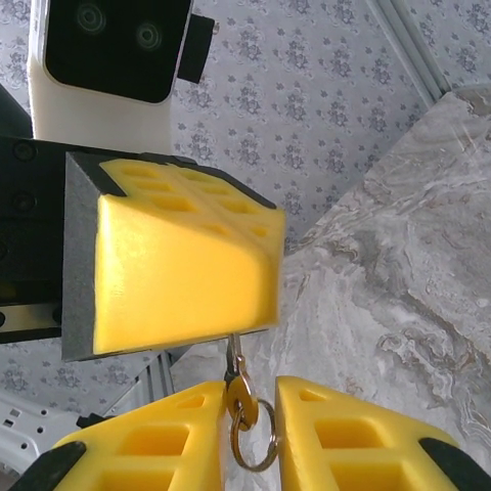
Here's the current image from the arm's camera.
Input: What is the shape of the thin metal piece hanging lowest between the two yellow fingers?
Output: A round ring
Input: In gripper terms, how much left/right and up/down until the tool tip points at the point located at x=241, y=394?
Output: The planar move that aligns the end effector with the point located at x=241, y=394 is 0.1 inches left and 0.2 inches up.
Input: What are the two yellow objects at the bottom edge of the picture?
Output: Gripper fingers
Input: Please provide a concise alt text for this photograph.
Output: Yellow robotic gripper fingers meet around a small metal ring assembly beside a grey marbled surface.
